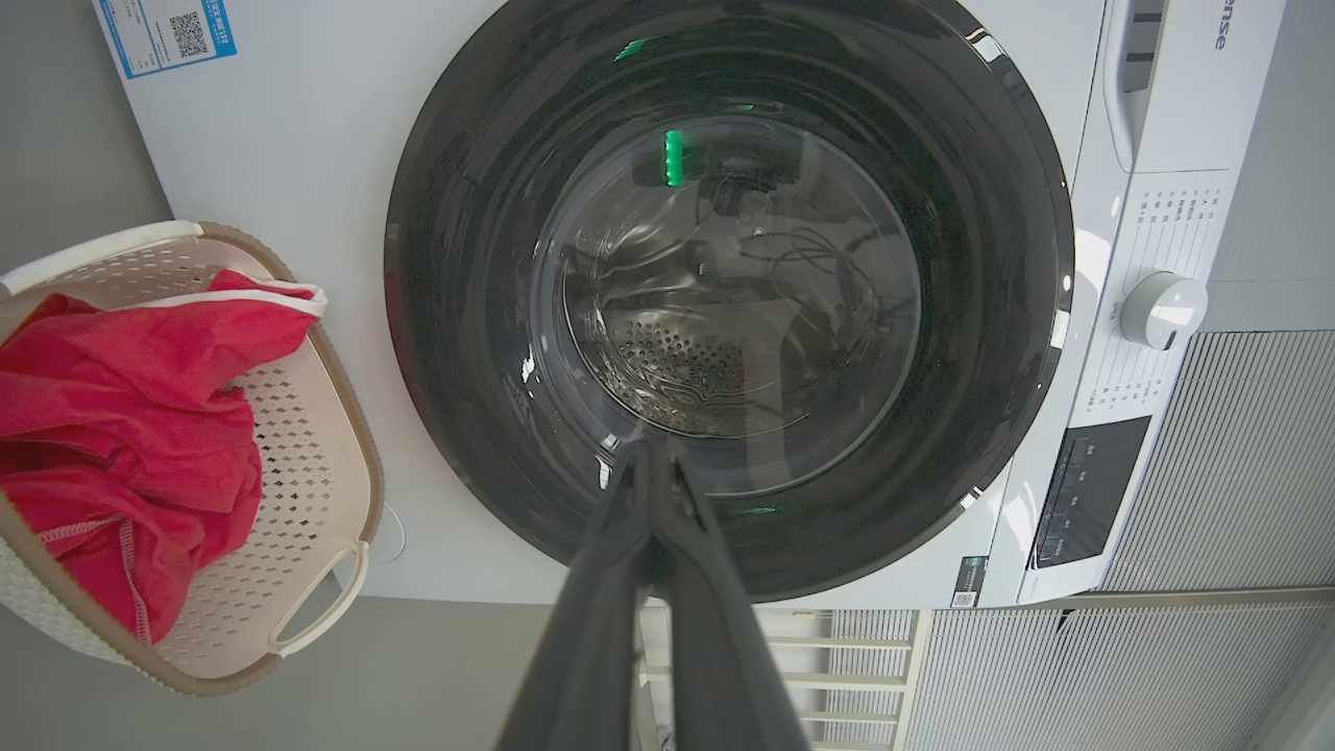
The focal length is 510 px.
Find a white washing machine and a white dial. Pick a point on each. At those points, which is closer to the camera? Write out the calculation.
White washing machine: pixel (715, 222), depth ≈ 35.5 cm
White dial: pixel (1165, 300), depth ≈ 31.9 cm
Comparison: 31.9 < 35.5
Answer: white dial
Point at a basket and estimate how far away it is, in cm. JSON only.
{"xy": [154, 262], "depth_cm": 29.7}
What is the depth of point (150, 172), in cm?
37.5
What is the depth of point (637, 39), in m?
0.27
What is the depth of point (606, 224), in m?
0.36
